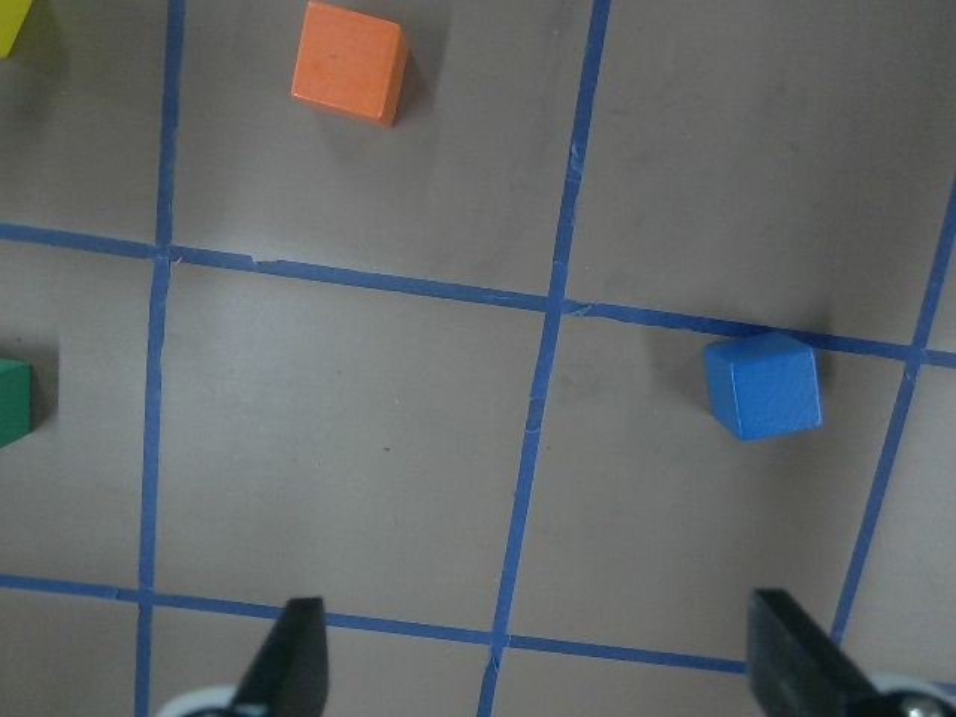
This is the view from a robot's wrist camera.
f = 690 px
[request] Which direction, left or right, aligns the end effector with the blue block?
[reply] right
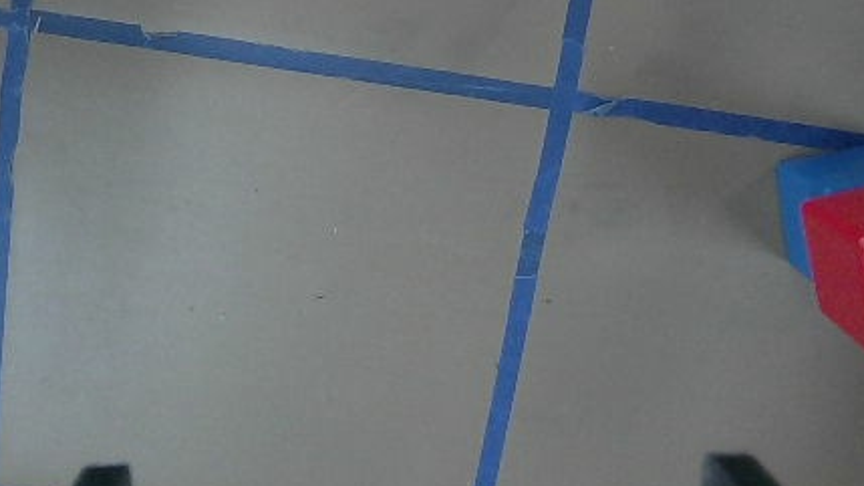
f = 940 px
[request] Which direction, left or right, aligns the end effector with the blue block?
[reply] right
